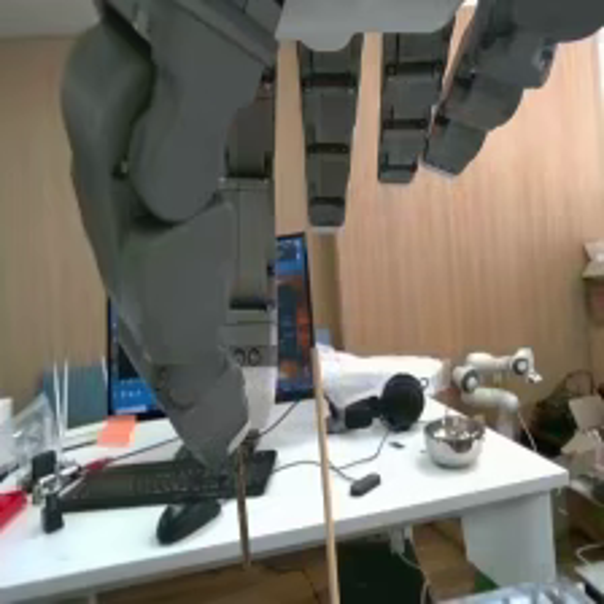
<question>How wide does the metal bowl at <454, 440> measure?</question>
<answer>~9.6 cm.</answer>
